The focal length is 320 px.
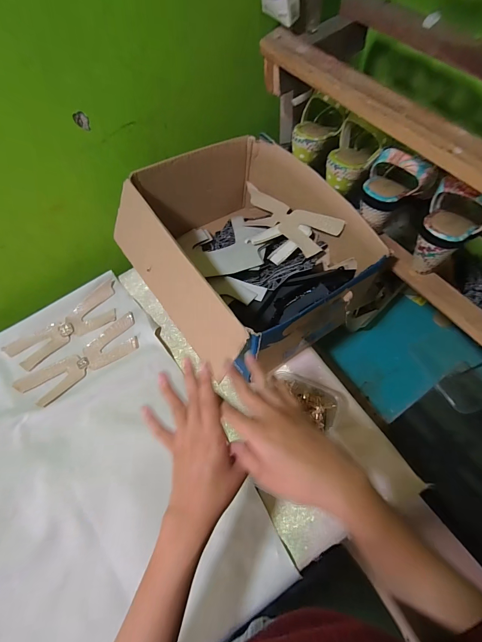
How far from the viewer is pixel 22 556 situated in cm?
47.0

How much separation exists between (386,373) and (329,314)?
0.260m

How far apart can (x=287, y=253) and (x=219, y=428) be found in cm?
36.9

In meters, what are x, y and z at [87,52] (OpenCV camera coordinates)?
(-0.203, -0.355, 0.425)

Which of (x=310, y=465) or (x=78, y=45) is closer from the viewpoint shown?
(x=310, y=465)

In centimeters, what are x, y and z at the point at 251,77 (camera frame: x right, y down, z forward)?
(1.8, -43.6, 57.5)

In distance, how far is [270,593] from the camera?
1.426 feet

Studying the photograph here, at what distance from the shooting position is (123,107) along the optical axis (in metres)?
0.499

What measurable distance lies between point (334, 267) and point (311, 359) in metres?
0.169

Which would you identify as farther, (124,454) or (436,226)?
(124,454)

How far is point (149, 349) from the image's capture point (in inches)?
23.51

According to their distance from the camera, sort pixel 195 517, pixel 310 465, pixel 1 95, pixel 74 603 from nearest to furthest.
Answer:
pixel 310 465, pixel 195 517, pixel 1 95, pixel 74 603

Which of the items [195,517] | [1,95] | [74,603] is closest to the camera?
[195,517]

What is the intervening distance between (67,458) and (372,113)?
2.179 feet

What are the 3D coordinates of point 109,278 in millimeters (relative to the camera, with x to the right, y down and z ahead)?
(-270, -88, 660)

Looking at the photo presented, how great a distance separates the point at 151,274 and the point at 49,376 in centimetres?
27.6

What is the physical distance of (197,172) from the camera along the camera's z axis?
0.594m

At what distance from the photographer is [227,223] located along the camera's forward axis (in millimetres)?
695

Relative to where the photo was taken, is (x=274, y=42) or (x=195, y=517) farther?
(x=274, y=42)

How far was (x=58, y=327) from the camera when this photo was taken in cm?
62.9

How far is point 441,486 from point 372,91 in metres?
0.770

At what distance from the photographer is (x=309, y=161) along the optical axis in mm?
562

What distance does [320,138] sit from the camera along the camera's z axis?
0.529 m
